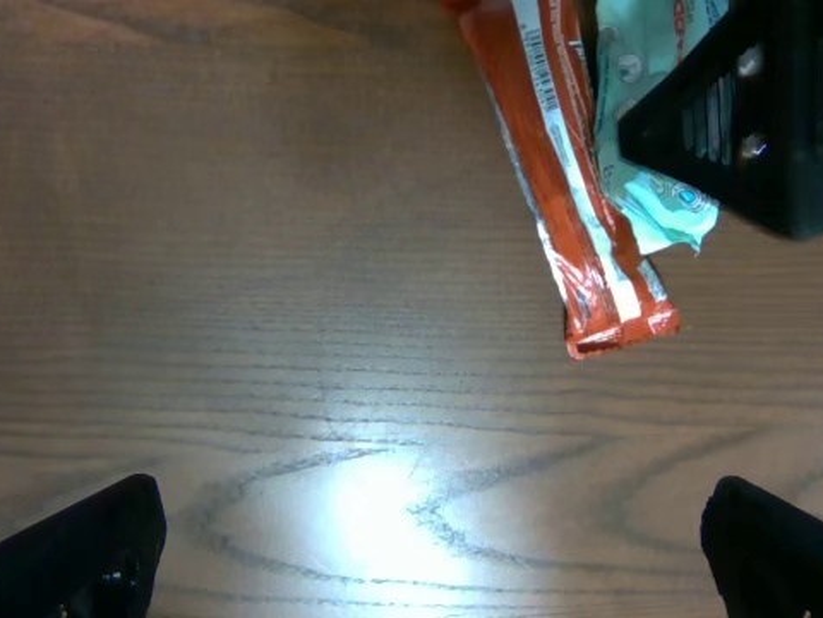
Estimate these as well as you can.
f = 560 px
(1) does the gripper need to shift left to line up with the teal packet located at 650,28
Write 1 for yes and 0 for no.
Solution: 0
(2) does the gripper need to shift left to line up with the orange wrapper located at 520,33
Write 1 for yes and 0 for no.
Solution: 0
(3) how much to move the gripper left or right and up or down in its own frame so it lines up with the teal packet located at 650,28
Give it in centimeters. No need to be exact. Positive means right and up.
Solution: 9, 8
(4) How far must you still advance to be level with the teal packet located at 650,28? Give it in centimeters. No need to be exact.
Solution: 17
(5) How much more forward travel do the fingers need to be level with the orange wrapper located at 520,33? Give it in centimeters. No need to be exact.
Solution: 17
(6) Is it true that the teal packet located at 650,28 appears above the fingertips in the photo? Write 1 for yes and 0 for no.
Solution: 1
